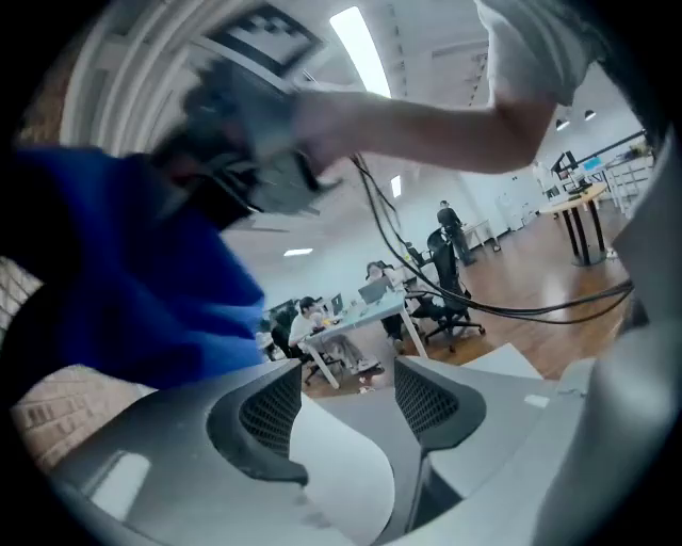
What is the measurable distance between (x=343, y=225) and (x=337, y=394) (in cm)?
460.6

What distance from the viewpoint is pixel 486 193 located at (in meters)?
3.466

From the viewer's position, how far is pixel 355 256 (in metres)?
5.116

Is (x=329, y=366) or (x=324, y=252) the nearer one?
(x=329, y=366)

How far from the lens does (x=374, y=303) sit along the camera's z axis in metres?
1.702

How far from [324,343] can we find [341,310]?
1.603 feet

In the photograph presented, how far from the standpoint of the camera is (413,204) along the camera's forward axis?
431.7 centimetres

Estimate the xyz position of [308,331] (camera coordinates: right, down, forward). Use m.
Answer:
(-0.472, 0.706, 1.952)

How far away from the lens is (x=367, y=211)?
482.6 centimetres

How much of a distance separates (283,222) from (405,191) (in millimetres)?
3609

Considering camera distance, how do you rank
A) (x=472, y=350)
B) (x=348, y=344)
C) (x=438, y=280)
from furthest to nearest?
(x=348, y=344) → (x=438, y=280) → (x=472, y=350)

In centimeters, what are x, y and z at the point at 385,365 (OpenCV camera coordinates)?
(47.0, 107.3, 175.2)

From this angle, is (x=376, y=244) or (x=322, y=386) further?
(x=376, y=244)

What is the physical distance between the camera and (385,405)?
43.0 centimetres

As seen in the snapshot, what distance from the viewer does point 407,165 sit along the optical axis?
360.7 centimetres

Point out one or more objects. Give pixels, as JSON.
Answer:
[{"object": "blue cloth", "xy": [117, 268]}]

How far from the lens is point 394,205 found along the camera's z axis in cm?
451.0

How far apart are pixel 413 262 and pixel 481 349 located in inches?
119.67
